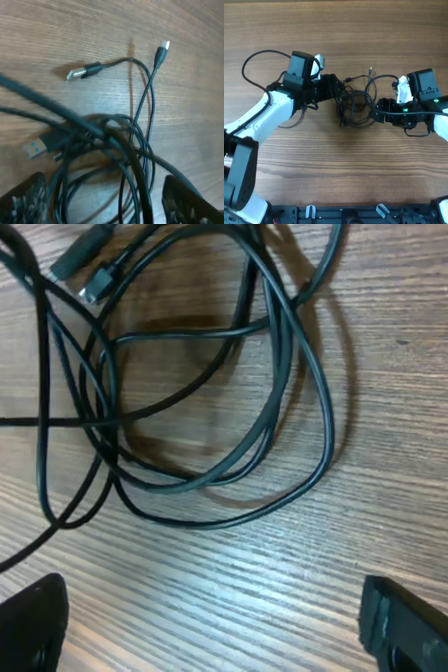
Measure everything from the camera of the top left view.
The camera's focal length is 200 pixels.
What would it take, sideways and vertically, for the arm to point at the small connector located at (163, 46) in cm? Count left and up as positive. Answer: (-6.7, +3.7)
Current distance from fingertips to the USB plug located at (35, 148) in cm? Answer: 8.0
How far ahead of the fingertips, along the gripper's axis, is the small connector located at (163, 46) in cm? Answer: 18.1
